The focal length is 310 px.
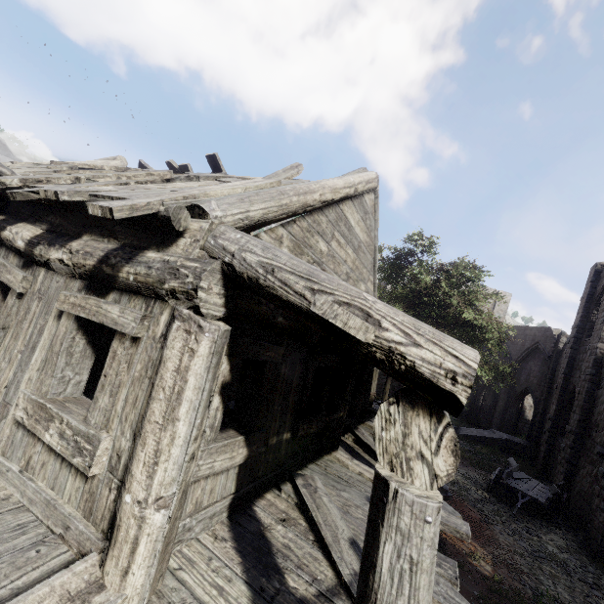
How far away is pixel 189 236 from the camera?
3027 mm

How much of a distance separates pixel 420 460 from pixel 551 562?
11.8 metres

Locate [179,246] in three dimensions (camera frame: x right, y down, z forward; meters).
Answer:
(-1.19, -0.54, 3.02)

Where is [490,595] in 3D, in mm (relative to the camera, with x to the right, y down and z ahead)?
(4266, 6659, 7118)

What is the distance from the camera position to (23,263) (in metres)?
4.27

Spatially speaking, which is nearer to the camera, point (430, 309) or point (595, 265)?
point (430, 309)

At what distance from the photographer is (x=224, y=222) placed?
10.4 ft

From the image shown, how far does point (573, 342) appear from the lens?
19.5 meters

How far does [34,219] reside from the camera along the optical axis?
14.1 ft

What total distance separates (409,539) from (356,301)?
57.6 inches

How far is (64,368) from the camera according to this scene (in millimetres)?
3329

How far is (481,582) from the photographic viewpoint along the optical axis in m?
7.48

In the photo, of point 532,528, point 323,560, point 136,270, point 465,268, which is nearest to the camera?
point 136,270

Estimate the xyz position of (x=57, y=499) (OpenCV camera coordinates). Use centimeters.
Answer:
(-227, 183, 286)

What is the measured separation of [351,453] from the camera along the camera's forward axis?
7485 mm

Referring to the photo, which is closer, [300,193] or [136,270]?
[136,270]

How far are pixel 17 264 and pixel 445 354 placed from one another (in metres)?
5.54

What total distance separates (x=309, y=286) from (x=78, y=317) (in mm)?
2677

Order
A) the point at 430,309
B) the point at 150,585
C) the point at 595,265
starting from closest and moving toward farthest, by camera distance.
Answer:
the point at 150,585 < the point at 430,309 < the point at 595,265

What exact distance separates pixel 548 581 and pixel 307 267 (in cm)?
1159

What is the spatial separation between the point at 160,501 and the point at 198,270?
6.15 ft

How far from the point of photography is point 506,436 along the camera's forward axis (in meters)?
23.5

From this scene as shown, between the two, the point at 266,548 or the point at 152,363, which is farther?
the point at 266,548
